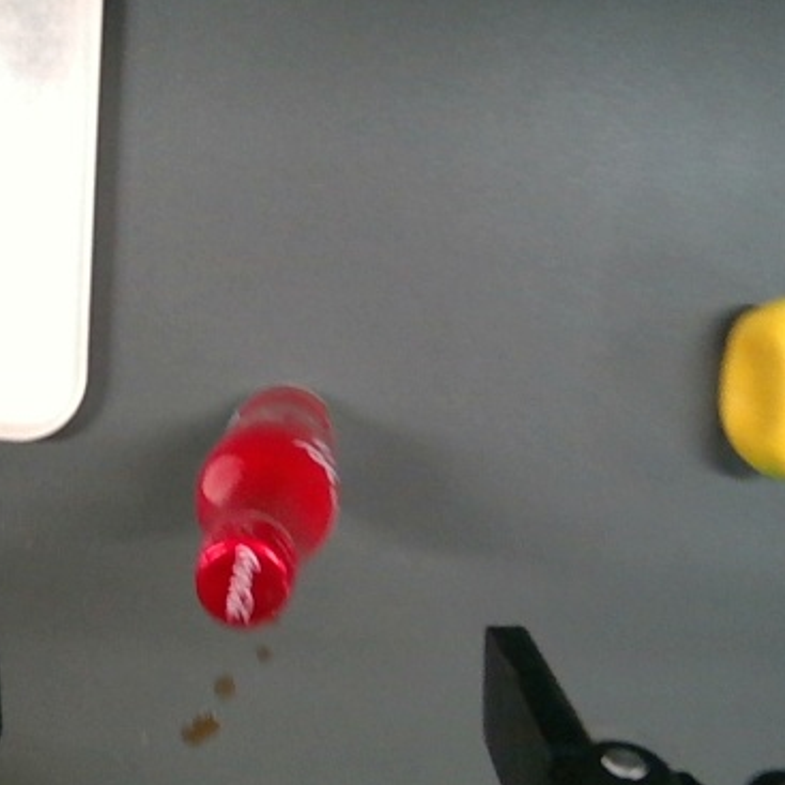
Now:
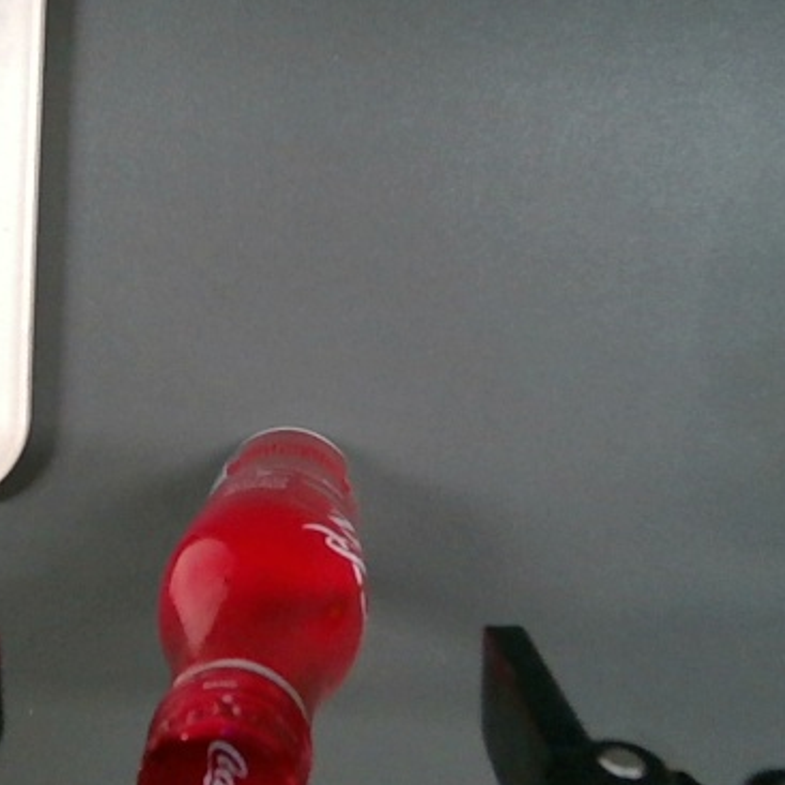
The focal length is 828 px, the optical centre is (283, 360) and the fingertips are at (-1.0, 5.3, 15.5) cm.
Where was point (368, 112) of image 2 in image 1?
[347, 143]
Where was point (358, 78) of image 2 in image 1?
[338, 116]
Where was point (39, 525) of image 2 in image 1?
[92, 457]
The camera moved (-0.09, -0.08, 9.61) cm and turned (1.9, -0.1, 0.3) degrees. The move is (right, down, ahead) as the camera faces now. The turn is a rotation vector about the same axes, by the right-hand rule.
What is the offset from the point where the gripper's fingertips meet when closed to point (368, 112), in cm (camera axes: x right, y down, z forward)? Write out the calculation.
Same point in image 1: (347, 143)
Lens distortion: small
Without the rotation = (347, 143) rotated by (-1.9, 0.1, -0.3) degrees = (347, 172)
Shift in y = 172 - 112 = 60 px
Pixels from centre = 172 - 360 = -188 px
Depth = (focal length * move down - pixels from centre * move ahead) / shift = (828 * (-0.08) - (-188) * 9.61) / 60 = (-66.24 - (-1806.68)) / 60 = 1740.44 / 60 = 29.0 cm
Right of the camera = (x - centre x) * depth / focal length = (368 - 283) * 29.0 / 828 = 3.0 cm
Down from the camera = (y - centre y) * depth / focal length = (112 - 360) * 29.0 / 828 = -8.7 cm
From the fingertips = (right, down, depth) - fingertips = (3.0, -8.7, 29.0) - (-1.0, 5.3, 15.5) = (4.0, -14.0, 13.5) cm
Between the fingers? no
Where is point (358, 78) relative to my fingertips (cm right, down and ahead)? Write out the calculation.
Same point in image 1: (338, 116)
Lens distortion: small
Without the rotation = (338, 116) rotated by (-1.9, 0.1, -0.3) degrees = (338, 145)
Shift in y = 145 - 78 = 67 px
Pixels from centre = 145 - 360 = -215 px
Depth = (focal length * move down - pixels from centre * move ahead) / shift = (828 * (-0.08) - (-215) * 9.61) / 67 = (-66.24 - (-2066.15)) / 67 = 1999.91 / 67 = 29.8 cm
Right of the camera = (x - centre x) * depth / focal length = (358 - 283) * 29.8 / 828 = 2.7 cm
Down from the camera = (y - centre y) * depth / focal length = (78 - 360) * 29.8 / 828 = -10.1 cm
From the fingertips = (right, down, depth) - fingertips = (2.7, -10.1, 29.8) - (-1.0, 5.3, 15.5) = (3.7, -15.4, 14.3) cm
Between the fingers? no
